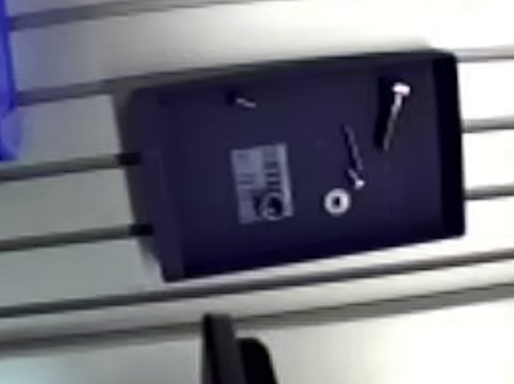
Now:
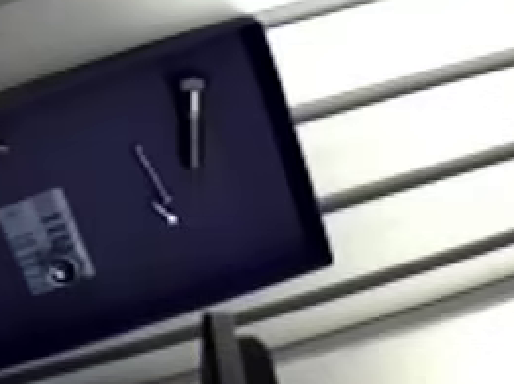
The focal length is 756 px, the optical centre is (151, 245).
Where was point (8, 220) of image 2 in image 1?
[238, 160]
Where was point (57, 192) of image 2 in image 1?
[281, 147]
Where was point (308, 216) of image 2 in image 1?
[455, 200]
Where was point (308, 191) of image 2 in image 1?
[460, 182]
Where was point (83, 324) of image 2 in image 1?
[272, 253]
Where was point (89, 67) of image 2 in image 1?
[333, 60]
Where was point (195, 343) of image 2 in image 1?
[344, 285]
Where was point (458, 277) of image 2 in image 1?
out of view
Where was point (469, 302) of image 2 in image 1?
out of view
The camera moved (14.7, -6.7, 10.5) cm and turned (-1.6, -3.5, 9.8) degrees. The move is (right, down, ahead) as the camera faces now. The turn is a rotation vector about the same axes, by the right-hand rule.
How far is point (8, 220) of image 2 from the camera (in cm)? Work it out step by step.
Match in image 1: (238, 160)
Lens distortion: small
Without the rotation = (238, 160) rotated by (1.6, 3.5, -9.8) degrees = (268, 120)
Parallax in x = 268 - 8 = 260 px
Pixels from centre = 268 - 151 = 117 px
Depth = (focal length × move right - pixels from centre × move ahead) / parallax = (756 × 14.7 - 117 × 10.5) / 260 = (11113.2 - 1228.5) / 260 = 9884.7 / 260 = 38.0 cm
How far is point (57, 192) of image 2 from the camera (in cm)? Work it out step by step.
Match in image 1: (281, 147)
Lens distortion: small
Without the rotation = (281, 147) rotated by (1.6, 3.5, -9.8) degrees = (309, 99)
Parallax in x = 309 - 57 = 252 px
Pixels from centre = 309 - 151 = 158 px
Depth = (focal length × move right - pixels from centre × move ahead) / parallax = (756 × 14.7 - 158 × 10.5) / 252 = (11113.2 - 1659) / 252 = 9454.2 / 252 = 37.5 cm
